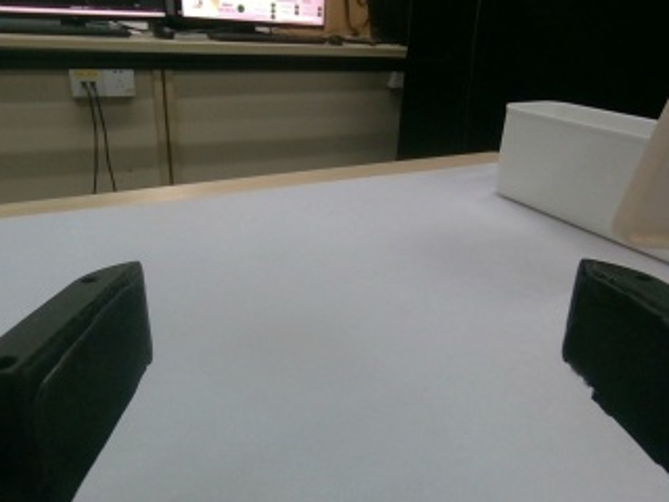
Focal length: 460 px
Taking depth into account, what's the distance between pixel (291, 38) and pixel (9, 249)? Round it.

About 159 centimetres.

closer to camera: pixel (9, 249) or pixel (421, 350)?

Pixel (421, 350).

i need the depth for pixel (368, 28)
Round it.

About 199 centimetres.

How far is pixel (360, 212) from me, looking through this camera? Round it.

About 43 centimetres.

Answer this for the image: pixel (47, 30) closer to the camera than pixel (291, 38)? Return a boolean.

True

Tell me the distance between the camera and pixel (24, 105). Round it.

About 118 centimetres.

